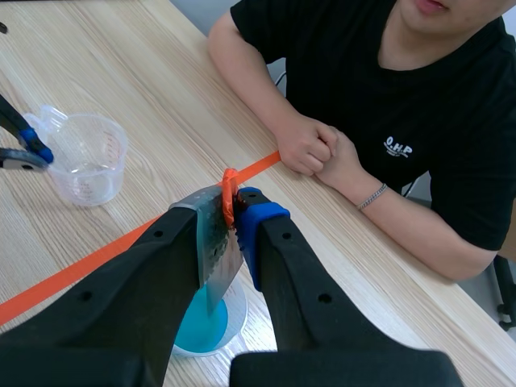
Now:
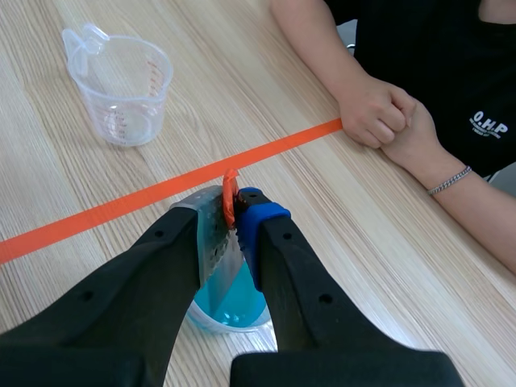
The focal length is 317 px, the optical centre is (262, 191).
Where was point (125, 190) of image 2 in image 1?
[96, 245]
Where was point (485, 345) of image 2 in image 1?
[407, 329]
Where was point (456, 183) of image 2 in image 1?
[377, 198]
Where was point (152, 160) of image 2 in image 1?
[117, 214]
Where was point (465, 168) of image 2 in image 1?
[382, 185]
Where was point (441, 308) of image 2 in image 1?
[371, 305]
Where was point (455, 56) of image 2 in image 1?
[366, 94]
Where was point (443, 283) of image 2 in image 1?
[372, 283]
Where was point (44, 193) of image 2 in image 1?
[23, 260]
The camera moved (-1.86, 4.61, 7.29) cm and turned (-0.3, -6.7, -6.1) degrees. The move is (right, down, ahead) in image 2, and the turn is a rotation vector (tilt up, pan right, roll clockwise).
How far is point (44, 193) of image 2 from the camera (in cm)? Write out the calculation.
Same point in image 1: (23, 260)
Lens distortion: small
With the camera's turn undone = (23, 260) rotated by (0.3, 6.7, 6.1) degrees = (72, 231)
Shift in y = 231 − 193 = 38 px
Pixels from centre = 231 − 191 = 40 px
Depth = (focal length × move down − pixels from centre × move ahead) / shift = (317 × 4.61 − 40 × 7.29) / 38 = (1461.37 − 291.6) / 38 = 1169.77 / 38 = 30.8 cm
